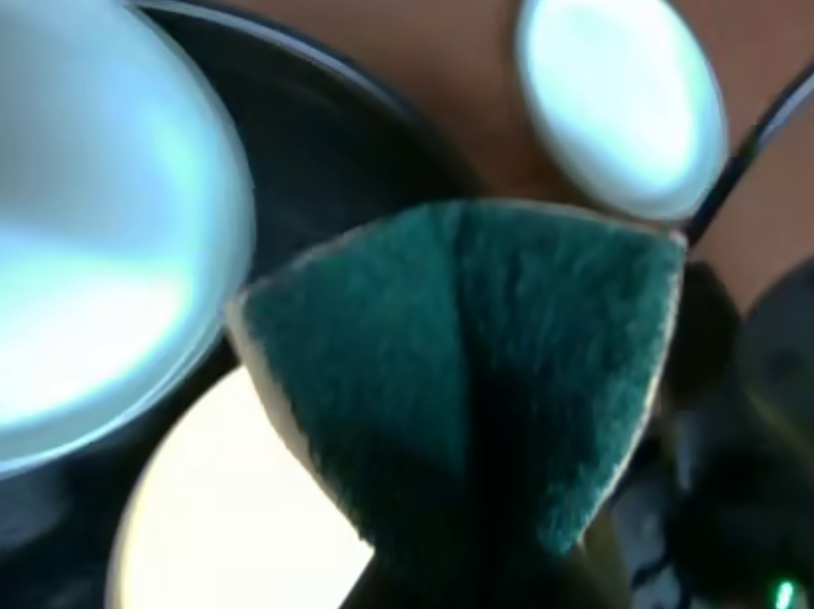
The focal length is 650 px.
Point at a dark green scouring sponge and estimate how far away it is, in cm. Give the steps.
Position in the image: (455, 340)
Edges: (389, 220), (604, 496)
Apparent span = sqrt((604 - 389)^2 + (496 - 220)^2) = 350 px
True span: about 4.3 cm
Depth = focal length * true span / apparent span = 650 * 4.3 / 350 = 8.0 cm
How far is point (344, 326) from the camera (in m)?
0.078
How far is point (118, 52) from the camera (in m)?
0.246
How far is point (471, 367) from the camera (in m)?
0.079
